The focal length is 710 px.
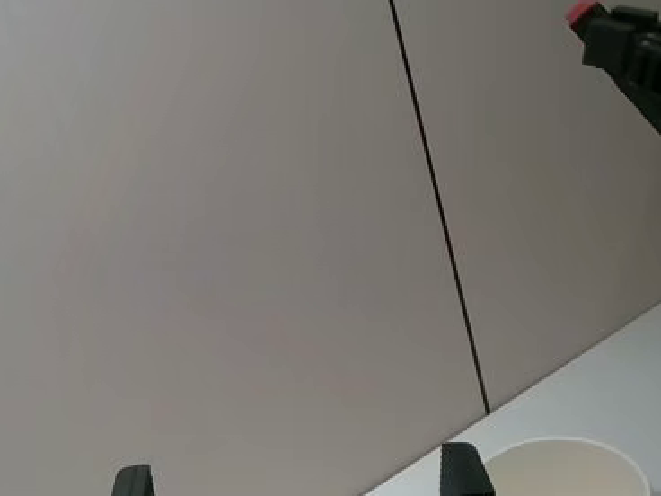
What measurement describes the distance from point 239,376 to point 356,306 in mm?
107

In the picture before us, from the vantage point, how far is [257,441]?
51.9 centimetres

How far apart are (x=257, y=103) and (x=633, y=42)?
0.849ft

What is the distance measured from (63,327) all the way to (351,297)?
21.6 cm

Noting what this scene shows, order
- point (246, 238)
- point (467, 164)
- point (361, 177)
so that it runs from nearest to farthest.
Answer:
point (246, 238) < point (361, 177) < point (467, 164)

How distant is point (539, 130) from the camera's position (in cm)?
62.4

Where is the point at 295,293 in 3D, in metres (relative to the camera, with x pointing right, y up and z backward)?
(-0.026, -0.033, -0.519)

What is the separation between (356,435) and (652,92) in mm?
368

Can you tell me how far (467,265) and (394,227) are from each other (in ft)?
0.280

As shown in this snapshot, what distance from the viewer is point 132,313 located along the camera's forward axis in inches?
17.87

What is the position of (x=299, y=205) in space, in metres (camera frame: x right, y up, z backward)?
(-0.023, 0.030, -0.511)

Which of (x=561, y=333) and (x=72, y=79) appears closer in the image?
(x=72, y=79)

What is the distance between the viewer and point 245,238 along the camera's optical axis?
491 mm

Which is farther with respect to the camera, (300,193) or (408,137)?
(408,137)

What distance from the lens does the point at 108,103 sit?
428mm

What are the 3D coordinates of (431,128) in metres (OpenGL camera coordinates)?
(0.079, 0.094, -0.565)

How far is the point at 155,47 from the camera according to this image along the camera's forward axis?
0.439 metres

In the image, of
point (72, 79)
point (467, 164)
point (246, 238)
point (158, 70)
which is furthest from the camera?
point (467, 164)

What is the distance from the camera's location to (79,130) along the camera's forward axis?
421 mm

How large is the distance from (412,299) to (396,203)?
0.262 ft

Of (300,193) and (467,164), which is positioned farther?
(467,164)

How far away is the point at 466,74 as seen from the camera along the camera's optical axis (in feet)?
1.884

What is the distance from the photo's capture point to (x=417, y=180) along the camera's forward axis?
565 mm
